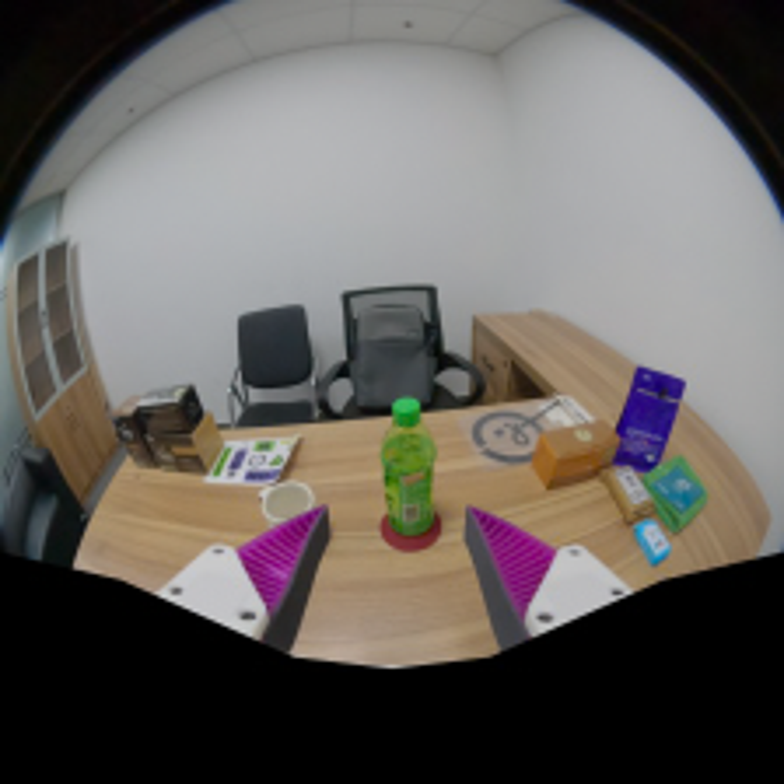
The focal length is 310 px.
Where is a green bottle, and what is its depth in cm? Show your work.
Position in the image: (407, 470)
Endpoints: (383, 467), (432, 467)
Span in the image = 432 - 383 = 49 px
Actual span ≈ 5.3 cm
Depth = focal length * actual span / span in the image = 310 * 5.3 / 49 = 33.5 cm
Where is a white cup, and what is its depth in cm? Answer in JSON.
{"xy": [278, 502], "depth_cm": 38.4}
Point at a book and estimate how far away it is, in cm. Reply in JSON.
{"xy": [250, 460], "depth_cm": 54.7}
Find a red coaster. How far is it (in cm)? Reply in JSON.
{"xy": [411, 544], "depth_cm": 37.6}
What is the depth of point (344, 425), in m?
0.644
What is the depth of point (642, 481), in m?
0.394
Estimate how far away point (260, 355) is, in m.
1.391
